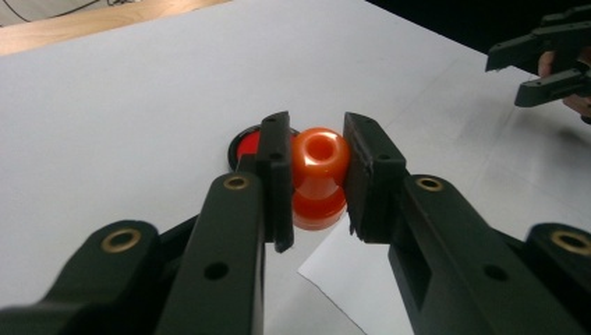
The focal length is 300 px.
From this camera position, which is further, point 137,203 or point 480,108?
point 480,108

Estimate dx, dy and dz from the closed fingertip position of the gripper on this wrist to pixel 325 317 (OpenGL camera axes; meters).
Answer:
(0.012, -0.088, -0.061)

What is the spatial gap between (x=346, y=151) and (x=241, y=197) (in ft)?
0.142

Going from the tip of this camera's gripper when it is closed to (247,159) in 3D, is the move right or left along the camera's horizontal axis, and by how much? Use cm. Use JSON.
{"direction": "left", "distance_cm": 1.9}

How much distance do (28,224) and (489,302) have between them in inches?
8.91

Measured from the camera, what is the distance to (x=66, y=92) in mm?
253

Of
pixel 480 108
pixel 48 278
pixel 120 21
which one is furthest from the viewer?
pixel 120 21

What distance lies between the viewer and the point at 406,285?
0.242 ft

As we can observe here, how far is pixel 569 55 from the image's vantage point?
0.930ft

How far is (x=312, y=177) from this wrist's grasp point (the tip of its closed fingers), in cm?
1.4

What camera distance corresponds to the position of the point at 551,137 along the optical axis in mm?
332

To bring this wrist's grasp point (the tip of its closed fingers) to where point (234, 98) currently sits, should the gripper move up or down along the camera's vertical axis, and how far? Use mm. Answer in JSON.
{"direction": "up", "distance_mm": 61}

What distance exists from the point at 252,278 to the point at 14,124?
26.8 centimetres

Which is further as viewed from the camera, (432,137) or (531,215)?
(432,137)

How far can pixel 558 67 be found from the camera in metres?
0.293

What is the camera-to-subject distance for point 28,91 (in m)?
0.246

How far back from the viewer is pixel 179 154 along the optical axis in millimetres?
229

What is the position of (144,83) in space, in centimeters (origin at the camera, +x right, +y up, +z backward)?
(-14.0, 7.8, -27.9)

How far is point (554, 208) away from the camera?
259 mm

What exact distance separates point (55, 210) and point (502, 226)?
0.314 meters

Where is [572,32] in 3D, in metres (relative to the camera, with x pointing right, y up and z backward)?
(0.243, 0.118, -0.265)

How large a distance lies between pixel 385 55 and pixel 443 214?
1.250 feet

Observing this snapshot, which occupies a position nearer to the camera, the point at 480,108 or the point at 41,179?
the point at 41,179

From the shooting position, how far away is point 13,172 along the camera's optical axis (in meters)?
0.195

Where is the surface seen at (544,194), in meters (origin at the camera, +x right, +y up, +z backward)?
(0.223, -0.024, -0.268)

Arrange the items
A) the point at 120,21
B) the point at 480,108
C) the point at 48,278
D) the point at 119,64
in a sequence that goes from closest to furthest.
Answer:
the point at 48,278 < the point at 119,64 < the point at 480,108 < the point at 120,21

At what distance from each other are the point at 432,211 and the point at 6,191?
24.1 cm
